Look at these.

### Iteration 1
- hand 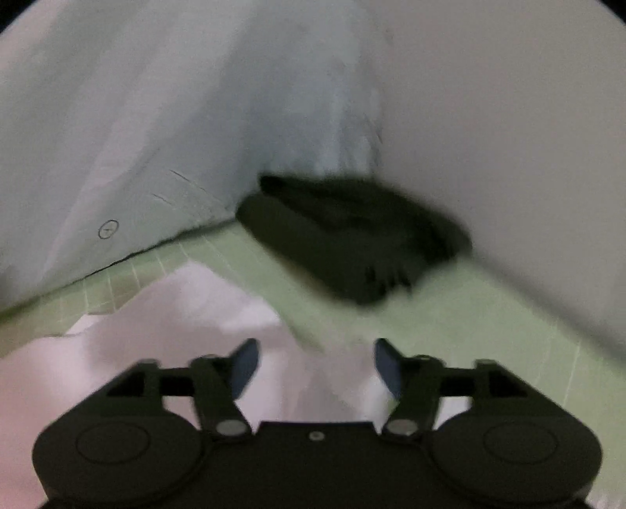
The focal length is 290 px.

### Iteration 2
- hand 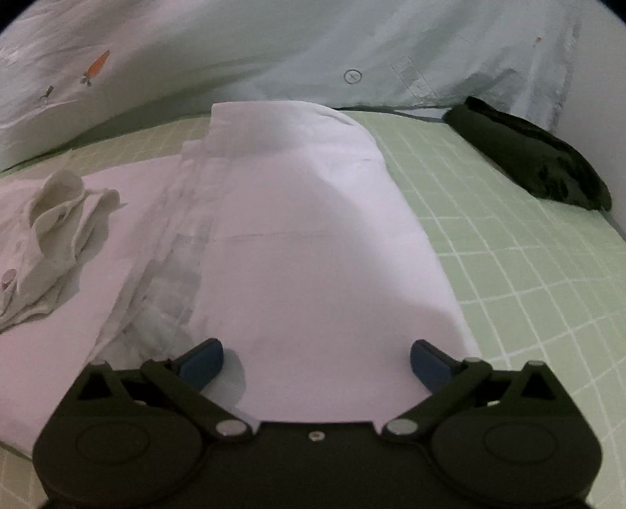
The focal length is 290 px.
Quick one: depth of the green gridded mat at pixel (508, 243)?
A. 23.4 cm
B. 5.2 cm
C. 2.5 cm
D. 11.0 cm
A.
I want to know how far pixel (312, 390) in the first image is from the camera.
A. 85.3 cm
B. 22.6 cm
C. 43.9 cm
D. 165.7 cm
B.
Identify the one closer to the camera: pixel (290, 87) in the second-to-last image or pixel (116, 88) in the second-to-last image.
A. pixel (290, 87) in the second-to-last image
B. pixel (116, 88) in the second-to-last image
B.
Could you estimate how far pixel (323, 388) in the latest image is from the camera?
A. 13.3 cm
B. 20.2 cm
A.
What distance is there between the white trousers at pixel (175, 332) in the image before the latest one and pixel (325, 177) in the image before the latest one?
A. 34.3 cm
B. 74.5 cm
A.
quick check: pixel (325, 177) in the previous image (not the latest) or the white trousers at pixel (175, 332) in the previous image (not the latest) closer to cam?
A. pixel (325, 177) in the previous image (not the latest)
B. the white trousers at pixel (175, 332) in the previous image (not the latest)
B.
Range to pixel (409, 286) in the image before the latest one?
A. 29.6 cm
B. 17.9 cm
A.
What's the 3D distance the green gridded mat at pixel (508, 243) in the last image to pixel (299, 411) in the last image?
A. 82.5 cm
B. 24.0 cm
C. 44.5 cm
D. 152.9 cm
B.
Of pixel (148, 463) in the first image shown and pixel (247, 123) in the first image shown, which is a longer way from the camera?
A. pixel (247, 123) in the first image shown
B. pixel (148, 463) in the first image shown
A.
